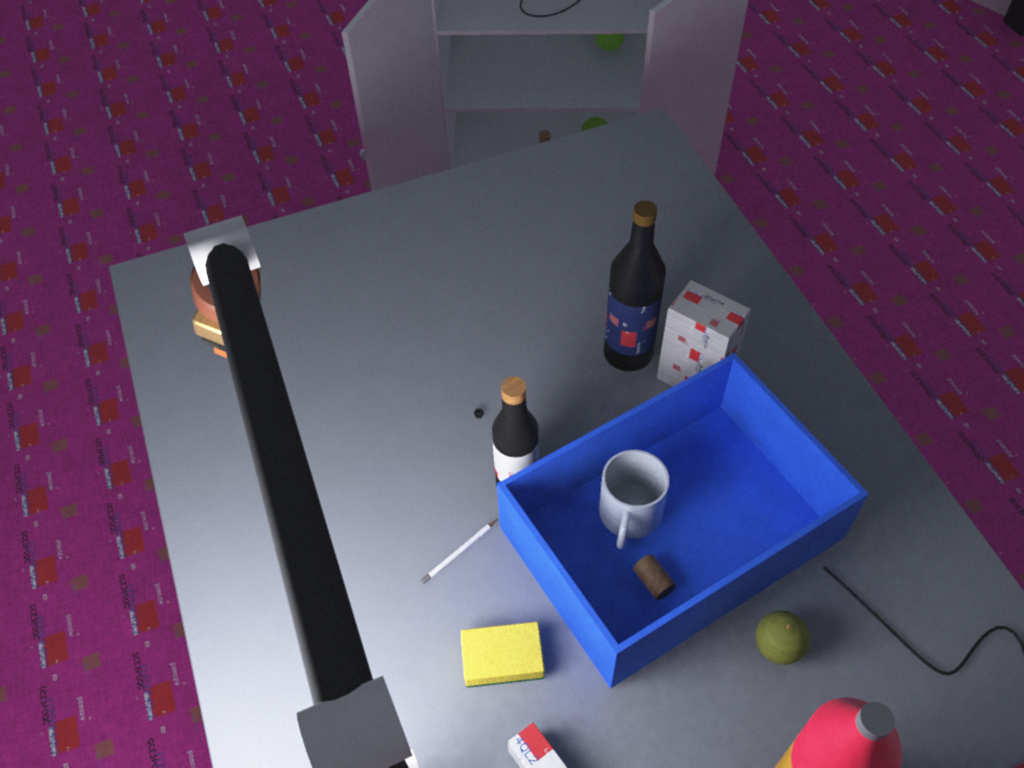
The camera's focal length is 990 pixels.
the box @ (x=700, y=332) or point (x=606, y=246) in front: The box @ (x=700, y=332).
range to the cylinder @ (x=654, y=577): 1.26 meters.
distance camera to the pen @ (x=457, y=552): 1.31 meters.
